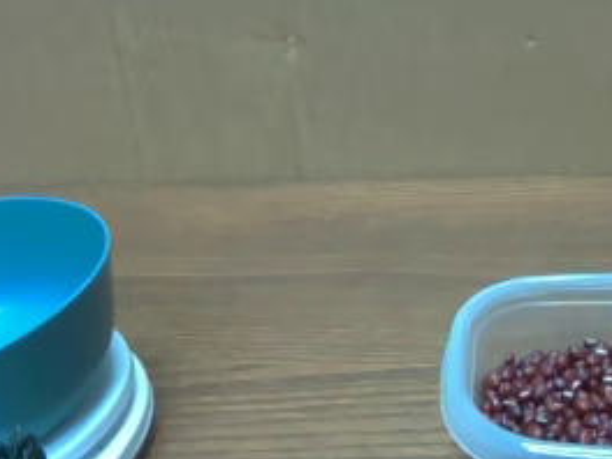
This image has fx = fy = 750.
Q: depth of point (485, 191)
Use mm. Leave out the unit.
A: 587
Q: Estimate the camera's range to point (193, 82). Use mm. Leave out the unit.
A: 639
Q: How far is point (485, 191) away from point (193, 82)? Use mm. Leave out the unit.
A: 258
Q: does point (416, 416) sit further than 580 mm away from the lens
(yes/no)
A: no
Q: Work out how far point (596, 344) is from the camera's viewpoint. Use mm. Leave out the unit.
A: 325
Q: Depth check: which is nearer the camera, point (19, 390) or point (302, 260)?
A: point (19, 390)
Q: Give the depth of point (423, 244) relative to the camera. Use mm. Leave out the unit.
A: 527
